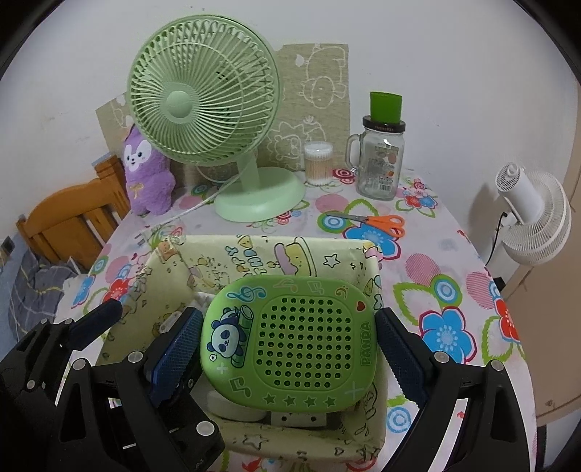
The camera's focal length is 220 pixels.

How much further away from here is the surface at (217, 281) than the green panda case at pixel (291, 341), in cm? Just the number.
12.3
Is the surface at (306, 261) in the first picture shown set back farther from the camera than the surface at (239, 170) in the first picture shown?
No.
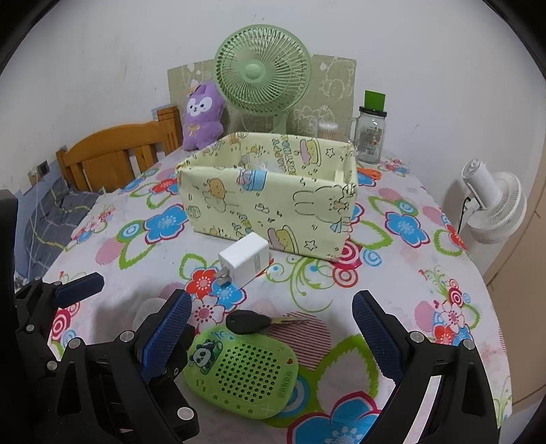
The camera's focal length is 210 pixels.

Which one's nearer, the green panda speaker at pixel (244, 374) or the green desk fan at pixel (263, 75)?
green panda speaker
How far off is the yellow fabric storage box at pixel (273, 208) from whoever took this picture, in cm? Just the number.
20.5
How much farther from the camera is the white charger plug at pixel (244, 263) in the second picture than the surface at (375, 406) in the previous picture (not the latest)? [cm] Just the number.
10.7
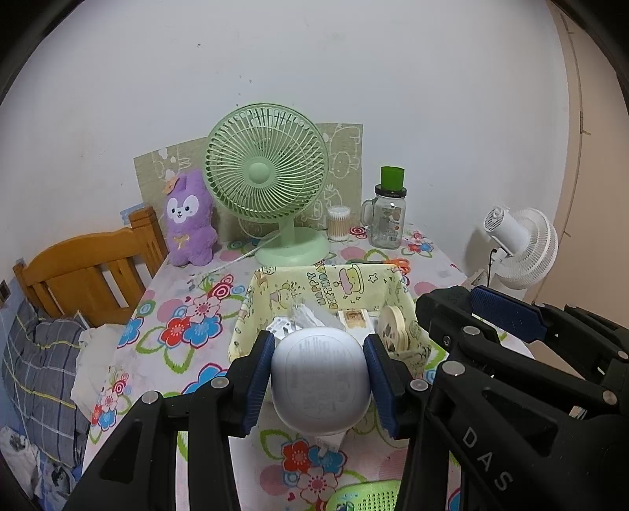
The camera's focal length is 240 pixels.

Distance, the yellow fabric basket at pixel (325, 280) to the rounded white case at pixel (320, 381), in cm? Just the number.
24.2
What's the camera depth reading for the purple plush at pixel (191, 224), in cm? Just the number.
48.6
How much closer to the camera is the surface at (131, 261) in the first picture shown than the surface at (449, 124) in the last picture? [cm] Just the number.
19.1
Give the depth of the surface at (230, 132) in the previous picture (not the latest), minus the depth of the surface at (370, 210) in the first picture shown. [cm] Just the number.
27.0
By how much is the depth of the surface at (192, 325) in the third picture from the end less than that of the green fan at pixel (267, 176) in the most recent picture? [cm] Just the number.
25.2
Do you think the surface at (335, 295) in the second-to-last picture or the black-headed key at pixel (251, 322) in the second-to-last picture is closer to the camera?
black-headed key at pixel (251, 322) in the second-to-last picture
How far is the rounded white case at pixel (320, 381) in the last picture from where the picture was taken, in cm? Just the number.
9.6
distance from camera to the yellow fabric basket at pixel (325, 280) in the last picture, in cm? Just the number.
33.4
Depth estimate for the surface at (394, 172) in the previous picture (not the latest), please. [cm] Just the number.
44.2
